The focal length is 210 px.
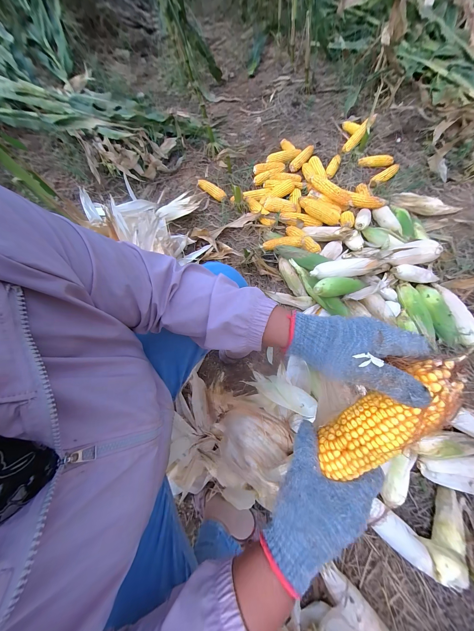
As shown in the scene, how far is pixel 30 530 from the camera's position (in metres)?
0.117

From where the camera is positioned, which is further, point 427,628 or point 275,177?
point 275,177

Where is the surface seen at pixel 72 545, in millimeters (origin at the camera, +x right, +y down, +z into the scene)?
(-128, 179, 163)

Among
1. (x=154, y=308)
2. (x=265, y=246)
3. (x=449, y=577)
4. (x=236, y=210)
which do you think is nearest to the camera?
(x=154, y=308)

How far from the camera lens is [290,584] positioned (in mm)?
200

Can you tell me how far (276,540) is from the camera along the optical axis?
0.217m

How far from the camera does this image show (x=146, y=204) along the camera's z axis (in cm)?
104.2

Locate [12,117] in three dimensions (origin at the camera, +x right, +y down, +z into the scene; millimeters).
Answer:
(-1390, -1226, 1297)

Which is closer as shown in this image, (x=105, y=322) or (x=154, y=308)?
(x=105, y=322)

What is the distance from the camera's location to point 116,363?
239 millimetres

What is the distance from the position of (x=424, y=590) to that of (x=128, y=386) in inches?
36.90

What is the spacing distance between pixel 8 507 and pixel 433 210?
5.084ft

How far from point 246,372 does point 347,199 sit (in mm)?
947

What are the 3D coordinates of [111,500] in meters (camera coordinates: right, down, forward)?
(-0.118, 0.174, 0.197)

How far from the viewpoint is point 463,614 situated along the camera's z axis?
543 millimetres

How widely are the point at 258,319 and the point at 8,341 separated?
0.212 meters

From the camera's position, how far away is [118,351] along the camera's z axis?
25.5cm

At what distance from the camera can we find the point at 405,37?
1622 mm

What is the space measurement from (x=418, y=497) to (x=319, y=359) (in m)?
0.772

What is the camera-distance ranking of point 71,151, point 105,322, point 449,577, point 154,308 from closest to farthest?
point 105,322
point 154,308
point 449,577
point 71,151

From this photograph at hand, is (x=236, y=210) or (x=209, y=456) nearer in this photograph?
(x=209, y=456)

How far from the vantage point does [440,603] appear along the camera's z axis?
0.542 m

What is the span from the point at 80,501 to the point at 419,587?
2.974 ft
